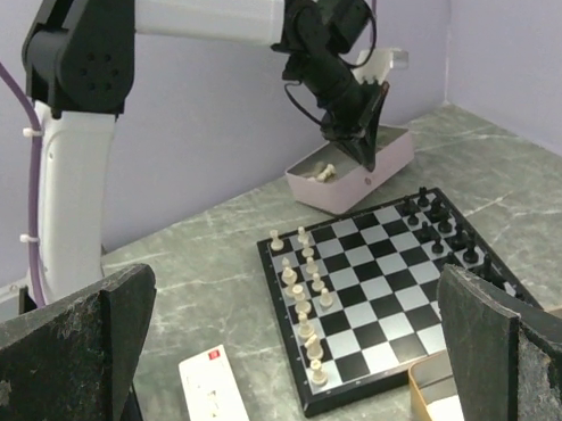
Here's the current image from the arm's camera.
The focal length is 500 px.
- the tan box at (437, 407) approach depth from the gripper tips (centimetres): 8.6
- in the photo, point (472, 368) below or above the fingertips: below
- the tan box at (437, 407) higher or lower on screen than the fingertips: lower
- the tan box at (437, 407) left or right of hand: right
